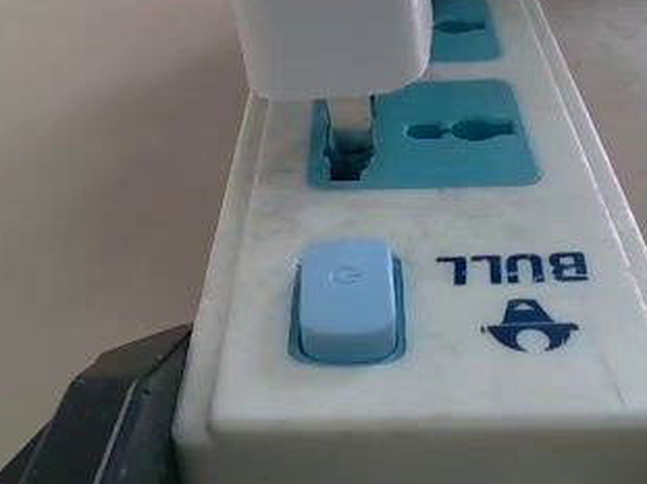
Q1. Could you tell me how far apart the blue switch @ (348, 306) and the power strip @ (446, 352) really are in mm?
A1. Approximately 12 mm

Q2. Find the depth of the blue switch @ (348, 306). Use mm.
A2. Approximately 91 mm

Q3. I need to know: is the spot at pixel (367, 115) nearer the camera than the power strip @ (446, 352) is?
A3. Nope

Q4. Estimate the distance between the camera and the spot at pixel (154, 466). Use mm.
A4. Approximately 79 mm

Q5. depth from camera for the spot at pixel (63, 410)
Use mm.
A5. Approximately 76 mm

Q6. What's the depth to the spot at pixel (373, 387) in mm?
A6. Approximately 85 mm

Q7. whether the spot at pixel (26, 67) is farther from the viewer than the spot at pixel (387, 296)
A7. Yep

